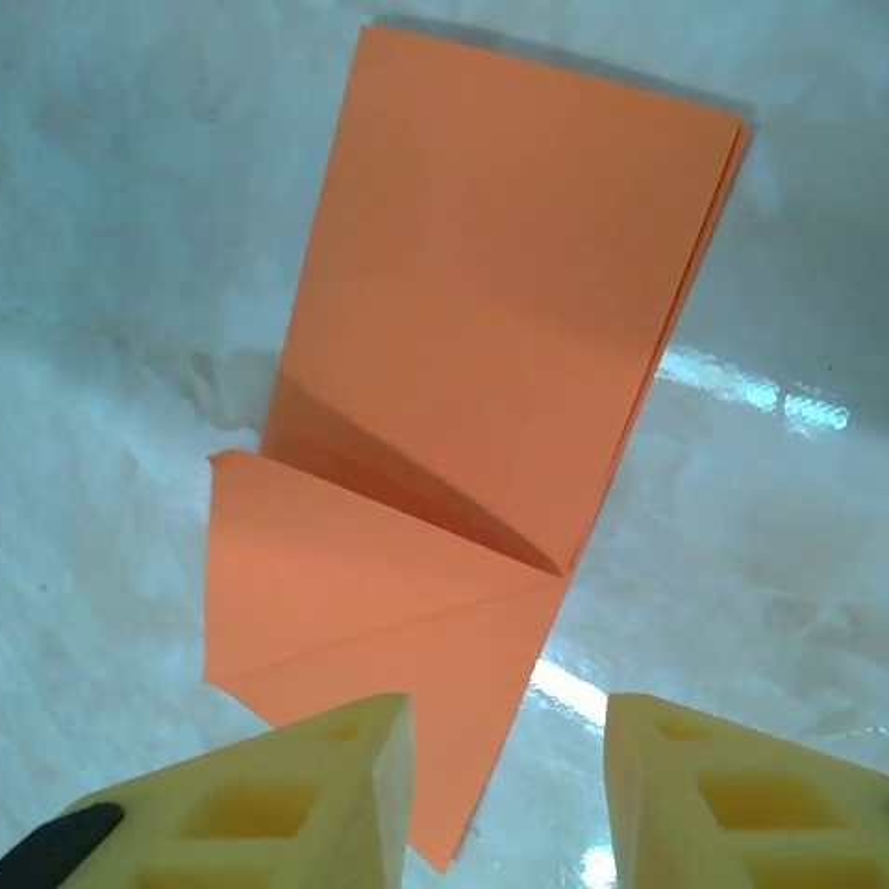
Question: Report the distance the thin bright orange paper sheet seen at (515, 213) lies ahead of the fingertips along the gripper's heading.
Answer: 10.1 cm

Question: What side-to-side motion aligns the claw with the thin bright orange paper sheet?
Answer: right: 0.2 cm

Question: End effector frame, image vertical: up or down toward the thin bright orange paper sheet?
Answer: up

